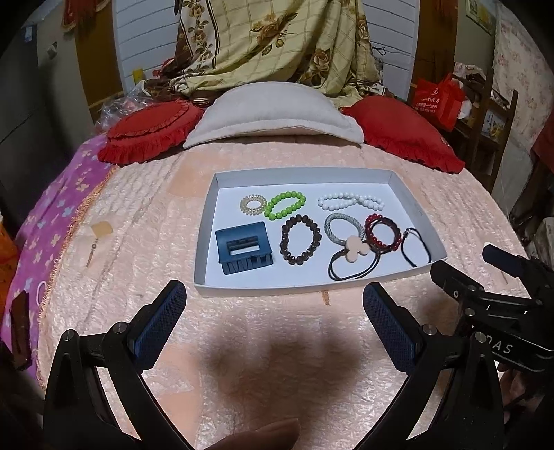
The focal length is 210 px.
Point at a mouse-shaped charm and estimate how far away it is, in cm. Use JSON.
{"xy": [355, 246], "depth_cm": 26.5}
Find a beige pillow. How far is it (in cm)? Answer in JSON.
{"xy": [274, 114], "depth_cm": 43.5}
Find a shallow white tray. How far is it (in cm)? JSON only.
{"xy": [377, 173], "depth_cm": 36.3}
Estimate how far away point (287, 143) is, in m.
0.47
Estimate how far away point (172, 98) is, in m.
0.70
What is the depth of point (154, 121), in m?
0.45
